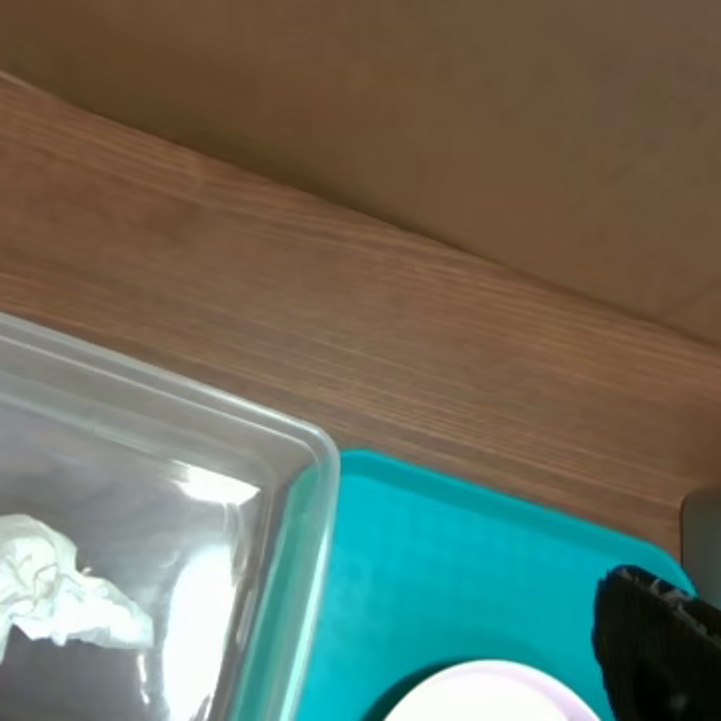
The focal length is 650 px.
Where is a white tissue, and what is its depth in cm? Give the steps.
Position in the image: (61, 603)
Edges: (35, 520), (52, 639)
Span in the image = sqrt((52 - 35)^2 + (639 - 520)^2) = 120 px
True span: about 5.8 cm
Distance from the camera = focal length * true span / span in the image = 650 * 5.8 / 120 = 31.4 cm
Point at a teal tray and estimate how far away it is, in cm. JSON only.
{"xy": [467, 569], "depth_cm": 42.7}
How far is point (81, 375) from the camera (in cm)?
33.3
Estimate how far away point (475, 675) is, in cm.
40.2
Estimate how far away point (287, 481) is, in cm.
38.7
